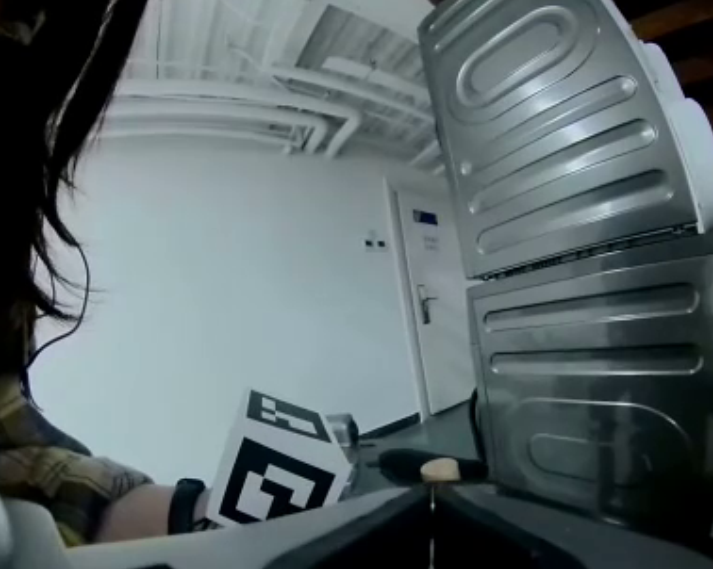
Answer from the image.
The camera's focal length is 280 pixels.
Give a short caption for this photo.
Person with a marker cube beside metal appliances
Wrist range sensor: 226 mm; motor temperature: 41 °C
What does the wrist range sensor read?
The wrist range sensor reads 226 mm.
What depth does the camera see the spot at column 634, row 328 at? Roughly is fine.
approximately 30 cm
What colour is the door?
White
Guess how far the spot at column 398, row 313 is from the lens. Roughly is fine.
approximately 215 cm
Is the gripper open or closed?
It looks closed
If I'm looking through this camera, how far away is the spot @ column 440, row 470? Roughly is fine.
approximately 17 cm
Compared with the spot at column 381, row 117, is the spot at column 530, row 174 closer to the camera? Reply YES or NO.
YES
